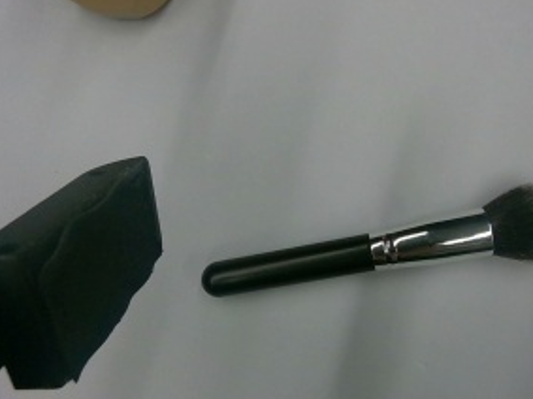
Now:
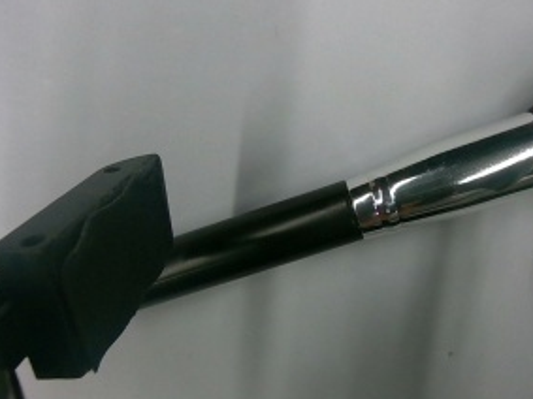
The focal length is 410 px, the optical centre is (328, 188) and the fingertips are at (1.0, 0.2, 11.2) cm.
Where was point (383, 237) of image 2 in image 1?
[388, 275]
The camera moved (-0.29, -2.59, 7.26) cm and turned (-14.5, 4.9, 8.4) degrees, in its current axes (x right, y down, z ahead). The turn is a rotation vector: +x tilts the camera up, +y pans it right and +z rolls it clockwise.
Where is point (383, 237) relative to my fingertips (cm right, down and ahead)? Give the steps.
In image 1: (388, 275)
Lens distortion: small
Without the rotation = (388, 275) rotated by (14.5, -4.9, -8.4) degrees = (356, 163)
Disparity in y = 163 - 237 = -74 px
Pixels from centre = 163 - 188 = -25 px
Depth = (focal length * move down - pixels from centre * move ahead) / disparity = (410 * (-2.59) - (-25) * 7.26) / (-74) = (-1061.9 - (-181.5)) / (-74) = -880.4 / (-74) = 11.9 cm
Right of the camera = (x - centre x) * depth / focal length = (383 - 328) * 11.9 / 410 = 1.6 cm
Down from the camera = (y - centre y) * depth / focal length = (237 - 188) * 11.9 / 410 = 1.4 cm
Offset = (right, down, depth) - fingertips = (1.6, 1.4, 11.9) - (1.0, 0.2, 11.2) = (0.6, 1.2, 0.7) cm
If I closed now, would that point be between the fingertips? maybe
